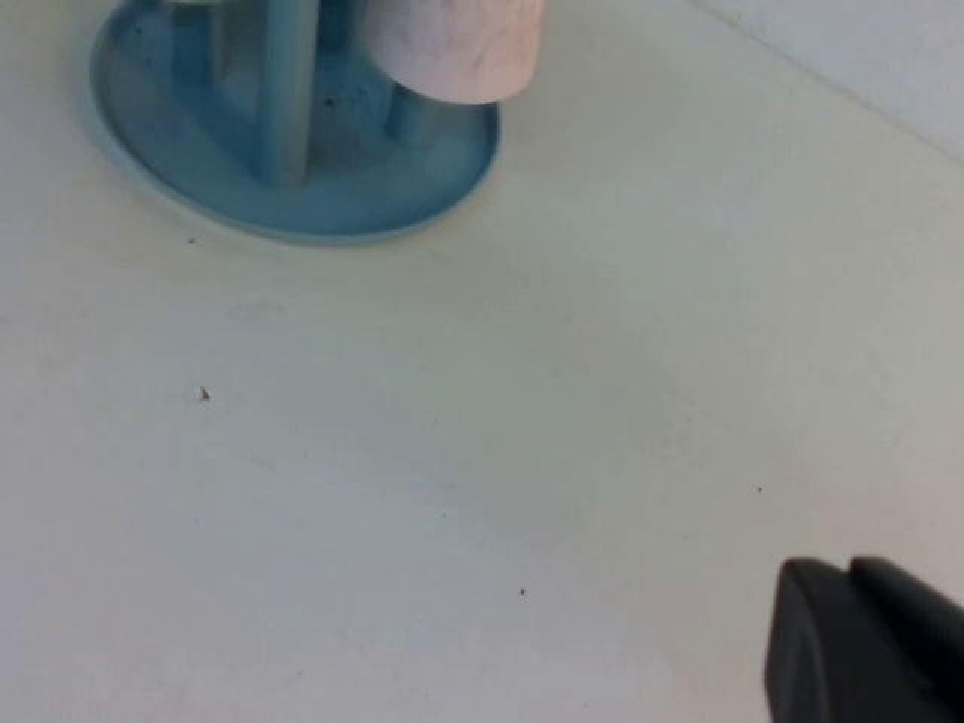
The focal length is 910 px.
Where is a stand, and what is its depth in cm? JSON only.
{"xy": [439, 172], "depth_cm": 43.8}
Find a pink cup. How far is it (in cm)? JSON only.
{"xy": [461, 47], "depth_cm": 36.1}
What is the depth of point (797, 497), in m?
0.397
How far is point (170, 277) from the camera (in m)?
0.372
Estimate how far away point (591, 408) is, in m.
0.393
